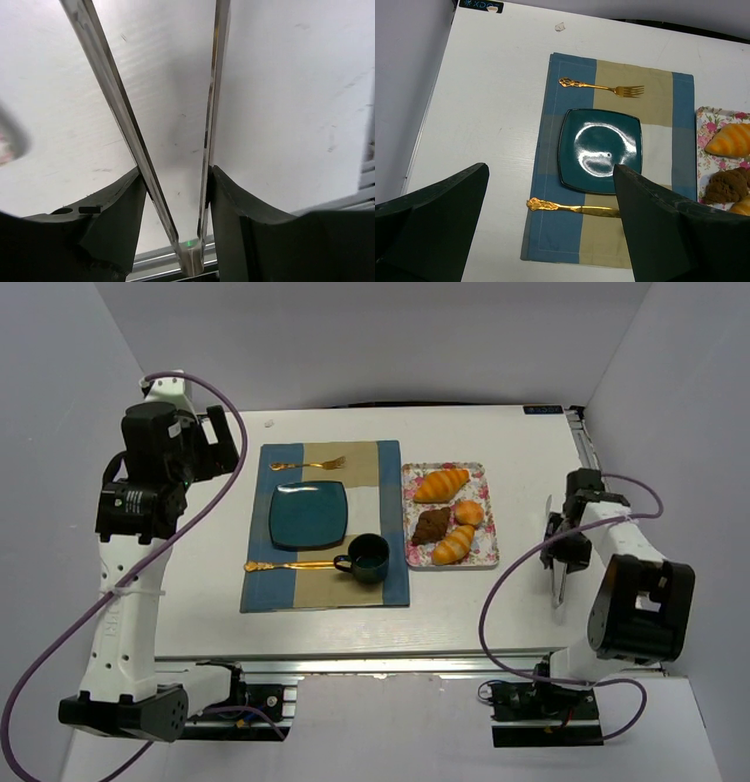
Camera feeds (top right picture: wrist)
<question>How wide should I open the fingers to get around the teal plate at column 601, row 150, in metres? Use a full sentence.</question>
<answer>The estimated width of the teal plate at column 601, row 150 is 0.18 m.</answer>
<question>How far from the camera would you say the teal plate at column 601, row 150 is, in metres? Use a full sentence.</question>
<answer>Seen from the camera, the teal plate at column 601, row 150 lies at a depth of 0.50 m.</answer>
